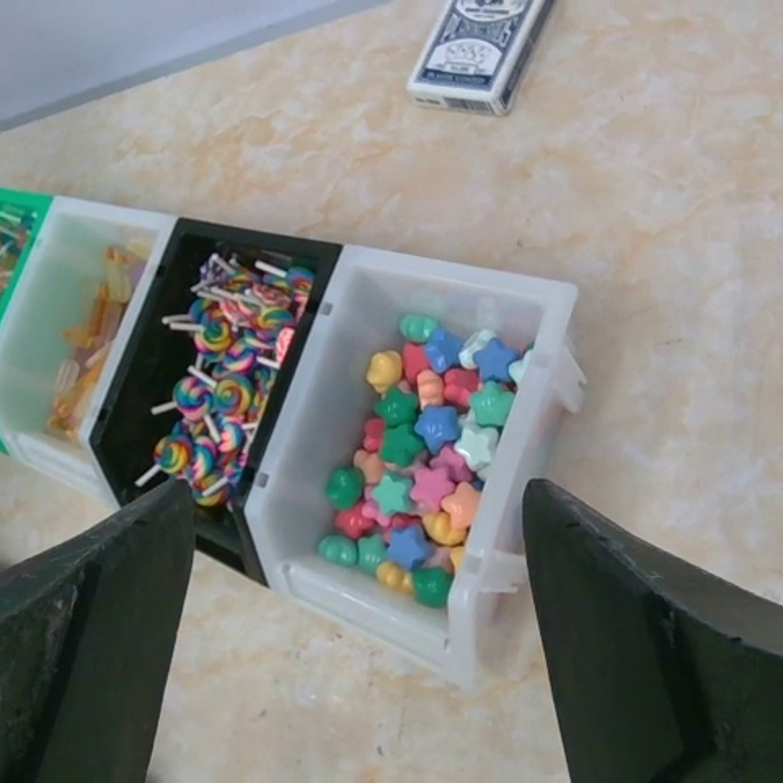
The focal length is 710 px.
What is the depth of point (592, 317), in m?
0.371
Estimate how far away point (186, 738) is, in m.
0.412
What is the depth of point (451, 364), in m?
0.379
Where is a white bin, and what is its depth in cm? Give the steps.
Location: (389, 284)
Edges: (354, 626), (487, 269)
Apparent span = sqrt((487 - 354)**2 + (626 - 269)**2) = 381 px
True span ~ 18.2 cm
Distance from the camera = focal length * true span / apparent span = 710 * 18.2 / 381 = 33.9 cm
